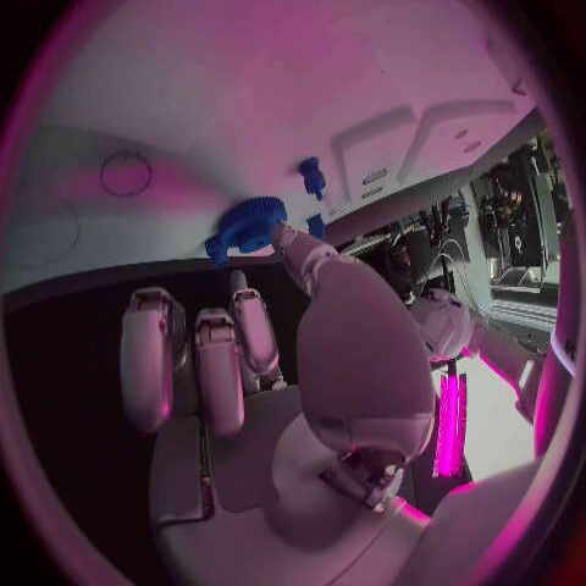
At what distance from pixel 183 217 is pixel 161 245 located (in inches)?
1.46

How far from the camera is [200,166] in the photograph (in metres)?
0.063

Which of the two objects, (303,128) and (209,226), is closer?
(303,128)

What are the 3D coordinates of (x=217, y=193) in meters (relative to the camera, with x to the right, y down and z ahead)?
(-0.043, -0.049, 0.089)

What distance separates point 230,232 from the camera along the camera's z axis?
0.123 metres

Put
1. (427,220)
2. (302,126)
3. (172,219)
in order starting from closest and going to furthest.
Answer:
(302,126) → (172,219) → (427,220)

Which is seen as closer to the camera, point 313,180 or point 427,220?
point 313,180

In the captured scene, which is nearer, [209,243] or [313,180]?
[313,180]

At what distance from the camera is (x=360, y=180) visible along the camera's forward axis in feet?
0.406

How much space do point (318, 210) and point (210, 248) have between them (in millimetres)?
125

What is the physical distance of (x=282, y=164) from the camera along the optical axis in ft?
0.287

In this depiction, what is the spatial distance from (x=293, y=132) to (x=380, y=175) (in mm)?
103

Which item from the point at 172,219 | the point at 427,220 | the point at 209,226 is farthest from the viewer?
the point at 427,220

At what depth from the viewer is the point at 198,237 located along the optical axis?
127 millimetres

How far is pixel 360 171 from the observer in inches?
4.32

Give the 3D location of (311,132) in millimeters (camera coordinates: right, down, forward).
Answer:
(12, -66, 69)

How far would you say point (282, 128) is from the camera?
61mm

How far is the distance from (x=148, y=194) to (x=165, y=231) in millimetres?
40

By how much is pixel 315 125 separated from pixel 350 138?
28mm

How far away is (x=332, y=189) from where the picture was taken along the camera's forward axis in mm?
143

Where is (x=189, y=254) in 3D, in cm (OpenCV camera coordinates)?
(-10.2, -3.2, 15.1)

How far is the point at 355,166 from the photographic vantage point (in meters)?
0.102

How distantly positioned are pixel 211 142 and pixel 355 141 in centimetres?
7.9
